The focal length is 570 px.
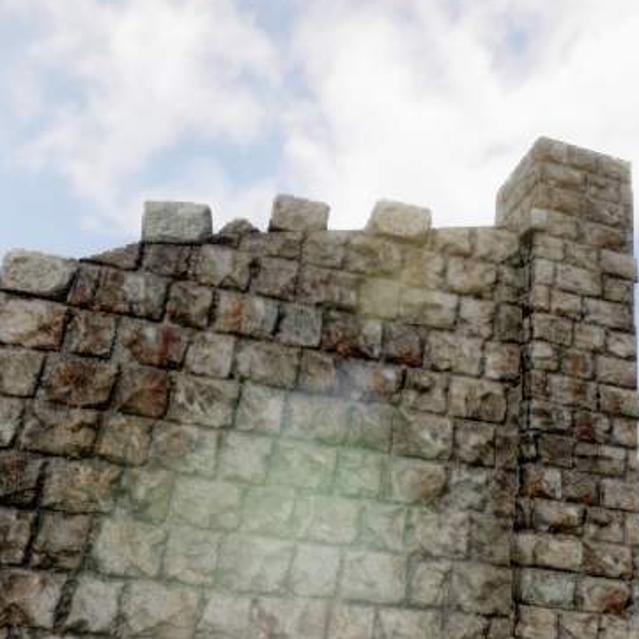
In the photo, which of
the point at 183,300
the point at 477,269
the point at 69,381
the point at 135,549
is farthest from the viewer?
the point at 477,269

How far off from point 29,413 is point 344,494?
303 centimetres

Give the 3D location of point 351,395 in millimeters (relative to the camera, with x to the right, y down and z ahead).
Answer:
(355, 800, 5852)

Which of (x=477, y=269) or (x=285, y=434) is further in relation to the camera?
(x=477, y=269)

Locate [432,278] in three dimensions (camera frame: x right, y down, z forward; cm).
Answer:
(132, -46, 640)

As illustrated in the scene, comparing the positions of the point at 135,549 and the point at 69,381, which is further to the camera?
the point at 69,381

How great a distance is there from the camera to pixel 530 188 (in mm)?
6881

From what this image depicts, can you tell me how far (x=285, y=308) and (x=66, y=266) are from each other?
2.18 metres

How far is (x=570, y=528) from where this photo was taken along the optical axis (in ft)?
17.8

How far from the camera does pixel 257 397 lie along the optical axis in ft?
18.8

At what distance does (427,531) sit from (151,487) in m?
2.70

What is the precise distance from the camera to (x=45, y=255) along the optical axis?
19.2 feet

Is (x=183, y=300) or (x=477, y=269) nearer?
(x=183, y=300)

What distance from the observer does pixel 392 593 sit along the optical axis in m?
5.29

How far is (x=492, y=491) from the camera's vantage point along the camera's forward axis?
572cm

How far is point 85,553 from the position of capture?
5095mm

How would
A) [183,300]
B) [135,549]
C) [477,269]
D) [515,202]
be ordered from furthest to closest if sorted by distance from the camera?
[515,202] → [477,269] → [183,300] → [135,549]

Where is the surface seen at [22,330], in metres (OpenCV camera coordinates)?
(-2.79, 0.11, 5.62)

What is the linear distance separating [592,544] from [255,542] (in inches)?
131

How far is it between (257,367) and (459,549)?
2.74m

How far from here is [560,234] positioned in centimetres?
649

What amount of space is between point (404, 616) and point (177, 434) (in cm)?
278

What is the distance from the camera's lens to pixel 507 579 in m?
5.45
